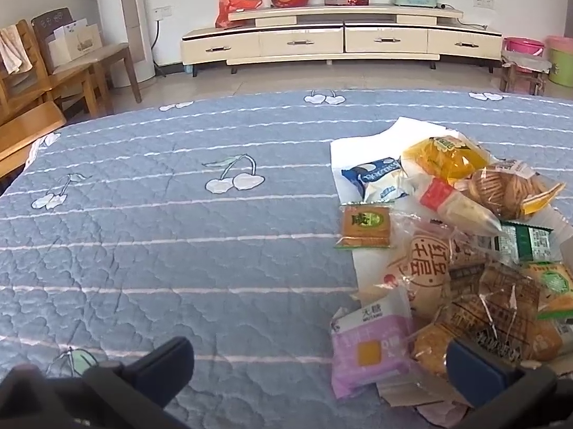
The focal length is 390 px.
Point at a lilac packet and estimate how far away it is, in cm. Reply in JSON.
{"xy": [371, 337], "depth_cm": 23.2}
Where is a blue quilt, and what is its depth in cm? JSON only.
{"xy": [188, 219], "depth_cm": 39.2}
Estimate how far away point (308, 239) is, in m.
0.358
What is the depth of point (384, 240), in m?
0.338
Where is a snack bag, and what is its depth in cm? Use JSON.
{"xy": [450, 157], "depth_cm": 38.2}
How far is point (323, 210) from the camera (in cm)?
39.3
